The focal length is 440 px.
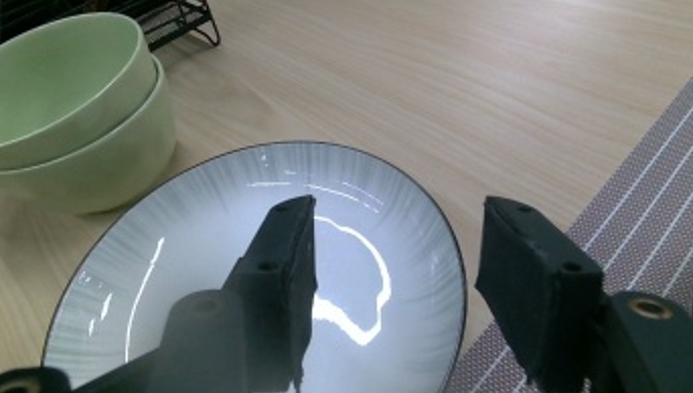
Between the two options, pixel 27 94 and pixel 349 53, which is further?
pixel 349 53

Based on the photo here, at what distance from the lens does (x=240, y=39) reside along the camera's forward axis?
42.2cm

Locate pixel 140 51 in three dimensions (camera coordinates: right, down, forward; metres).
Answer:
(-0.115, -0.081, 0.249)

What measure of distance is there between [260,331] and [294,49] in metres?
0.354

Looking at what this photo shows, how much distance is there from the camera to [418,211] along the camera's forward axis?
207 millimetres

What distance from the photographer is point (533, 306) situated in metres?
0.076

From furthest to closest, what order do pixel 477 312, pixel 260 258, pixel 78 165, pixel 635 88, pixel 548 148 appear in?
pixel 635 88, pixel 548 148, pixel 78 165, pixel 477 312, pixel 260 258

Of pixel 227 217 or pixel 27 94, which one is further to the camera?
pixel 27 94

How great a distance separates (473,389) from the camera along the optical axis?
7.18 inches

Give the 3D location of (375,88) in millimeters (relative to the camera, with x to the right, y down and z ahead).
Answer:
(23, -83, 337)

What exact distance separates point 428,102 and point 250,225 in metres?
0.157

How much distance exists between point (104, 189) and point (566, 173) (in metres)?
0.269

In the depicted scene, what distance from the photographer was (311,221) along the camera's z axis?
0.101 metres

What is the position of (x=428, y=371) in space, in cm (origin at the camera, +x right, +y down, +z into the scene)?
(3.0, 6.5, 16.1)

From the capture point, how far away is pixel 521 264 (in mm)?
80

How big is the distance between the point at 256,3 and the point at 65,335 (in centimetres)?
38.6

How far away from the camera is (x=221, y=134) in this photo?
0.328 m

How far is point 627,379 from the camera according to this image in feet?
0.186

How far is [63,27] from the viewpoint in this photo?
291 millimetres

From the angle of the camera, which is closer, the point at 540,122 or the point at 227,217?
the point at 227,217

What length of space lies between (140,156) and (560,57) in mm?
301

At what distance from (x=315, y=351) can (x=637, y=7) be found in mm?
378

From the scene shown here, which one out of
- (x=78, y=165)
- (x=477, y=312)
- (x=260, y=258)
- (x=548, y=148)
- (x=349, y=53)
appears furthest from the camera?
(x=349, y=53)
